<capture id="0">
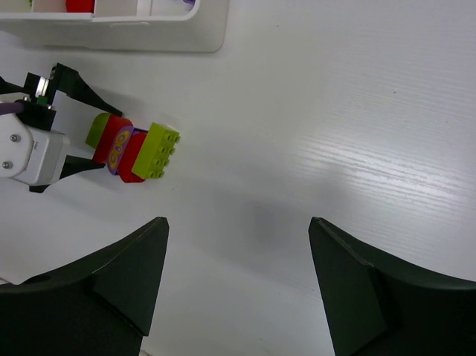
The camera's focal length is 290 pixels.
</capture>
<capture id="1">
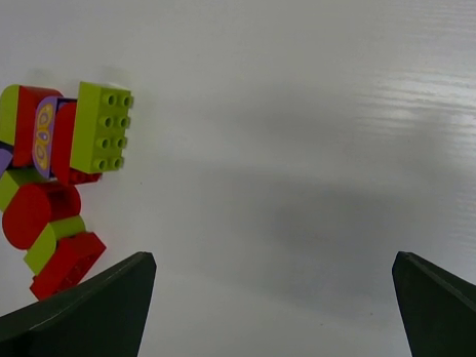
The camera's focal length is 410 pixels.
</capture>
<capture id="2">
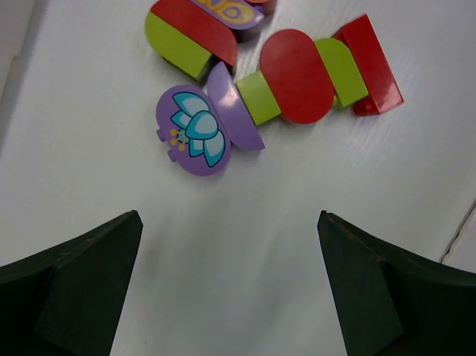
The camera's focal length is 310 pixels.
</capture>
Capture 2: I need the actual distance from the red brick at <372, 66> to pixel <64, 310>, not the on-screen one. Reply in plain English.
In the real scene, the red brick at <372, 66> and pixel <64, 310> are separated by 0.210 metres, point to point.
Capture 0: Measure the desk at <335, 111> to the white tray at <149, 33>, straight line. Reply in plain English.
The real-world distance between the desk at <335, 111> and the white tray at <149, 33> is approximately 0.204 metres.
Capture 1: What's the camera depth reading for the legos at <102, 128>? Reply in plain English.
The range from the camera to the legos at <102, 128> is 0.304 metres.
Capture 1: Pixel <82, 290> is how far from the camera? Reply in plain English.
In camera coordinates, pixel <82, 290> has a depth of 0.107 metres.
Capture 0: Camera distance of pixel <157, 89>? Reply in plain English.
As far as I can tell, pixel <157, 89> is 0.357 metres from the camera.
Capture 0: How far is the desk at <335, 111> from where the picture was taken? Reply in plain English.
In camera coordinates, the desk at <335, 111> has a depth of 0.299 metres.
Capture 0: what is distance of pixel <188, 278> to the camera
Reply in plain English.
The distance from the camera to pixel <188, 278> is 0.352 metres.
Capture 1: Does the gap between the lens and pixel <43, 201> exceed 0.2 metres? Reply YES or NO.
YES
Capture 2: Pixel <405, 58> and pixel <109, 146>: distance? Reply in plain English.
Pixel <405, 58> and pixel <109, 146> are 0.233 metres apart.
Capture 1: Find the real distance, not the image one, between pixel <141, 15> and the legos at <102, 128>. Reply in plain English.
The segment joining pixel <141, 15> and the legos at <102, 128> has a length of 0.087 metres.
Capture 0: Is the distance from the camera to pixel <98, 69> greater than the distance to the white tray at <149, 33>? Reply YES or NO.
YES
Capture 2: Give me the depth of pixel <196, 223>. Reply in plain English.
Looking through the camera, pixel <196, 223> is about 0.247 metres away.
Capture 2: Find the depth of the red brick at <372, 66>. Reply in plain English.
Seen from the camera, the red brick at <372, 66> lies at a depth of 0.202 metres.
